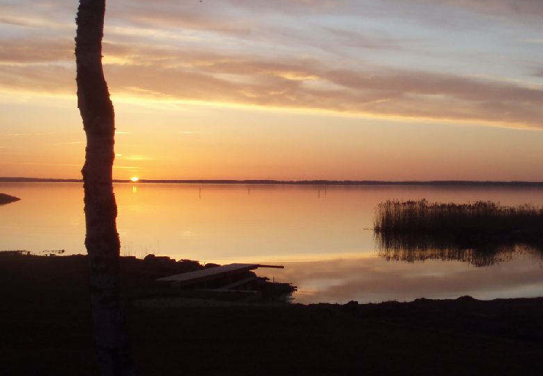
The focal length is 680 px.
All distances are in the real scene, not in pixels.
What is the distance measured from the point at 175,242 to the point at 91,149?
33689mm

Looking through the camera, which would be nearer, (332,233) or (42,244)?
(42,244)

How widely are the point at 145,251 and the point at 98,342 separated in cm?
2820

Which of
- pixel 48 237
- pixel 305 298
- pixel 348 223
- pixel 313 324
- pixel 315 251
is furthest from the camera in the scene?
pixel 348 223

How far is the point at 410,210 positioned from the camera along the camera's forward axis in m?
44.9

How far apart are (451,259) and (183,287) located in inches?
682

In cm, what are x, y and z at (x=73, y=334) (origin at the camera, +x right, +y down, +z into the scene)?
(-275, 205, 984)

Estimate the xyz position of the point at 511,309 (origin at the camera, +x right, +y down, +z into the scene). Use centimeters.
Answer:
(451, 230, 1241)

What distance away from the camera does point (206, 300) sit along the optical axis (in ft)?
48.8

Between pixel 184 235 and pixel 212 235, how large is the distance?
1709mm

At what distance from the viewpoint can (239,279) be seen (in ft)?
72.0

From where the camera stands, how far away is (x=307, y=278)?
25.1 m

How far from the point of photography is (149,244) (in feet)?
125

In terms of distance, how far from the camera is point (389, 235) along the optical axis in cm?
4255

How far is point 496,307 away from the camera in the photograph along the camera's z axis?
12.7 meters

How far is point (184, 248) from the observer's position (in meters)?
35.7

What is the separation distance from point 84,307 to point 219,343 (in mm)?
3948

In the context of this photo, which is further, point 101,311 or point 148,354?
point 148,354

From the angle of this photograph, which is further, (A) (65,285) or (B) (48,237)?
(B) (48,237)

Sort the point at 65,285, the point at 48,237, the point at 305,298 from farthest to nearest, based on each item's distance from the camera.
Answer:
the point at 48,237 > the point at 305,298 > the point at 65,285

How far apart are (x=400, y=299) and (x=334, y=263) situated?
10263 millimetres

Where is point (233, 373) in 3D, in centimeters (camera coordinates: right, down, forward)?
(-42, 205, 759)

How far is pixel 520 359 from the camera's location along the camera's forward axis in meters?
8.13
